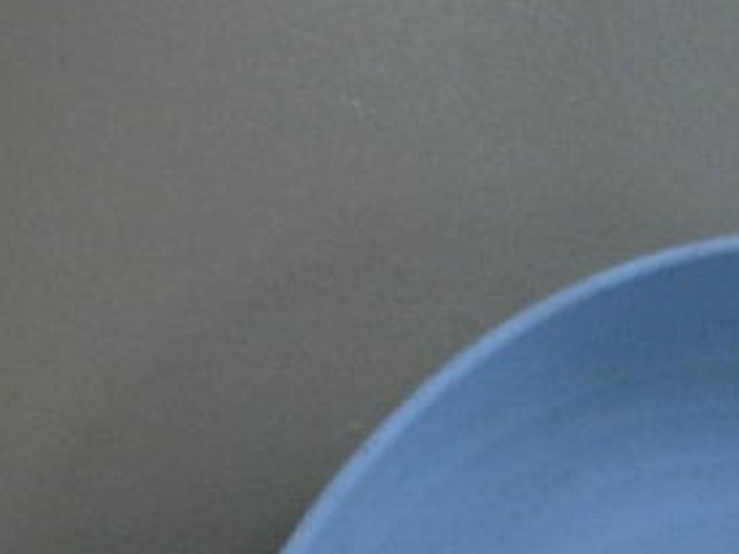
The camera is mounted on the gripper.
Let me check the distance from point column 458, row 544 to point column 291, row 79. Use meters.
About 0.079 meters apart.
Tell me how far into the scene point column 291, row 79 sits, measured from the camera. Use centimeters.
About 20.5 centimeters from the camera.
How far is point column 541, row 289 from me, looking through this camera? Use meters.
Somewhere near 0.214 meters.
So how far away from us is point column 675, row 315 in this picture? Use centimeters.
I'd estimate 19.1 centimeters.
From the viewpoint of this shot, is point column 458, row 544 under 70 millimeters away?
no
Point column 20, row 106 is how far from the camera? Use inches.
About 7.3 inches from the camera.
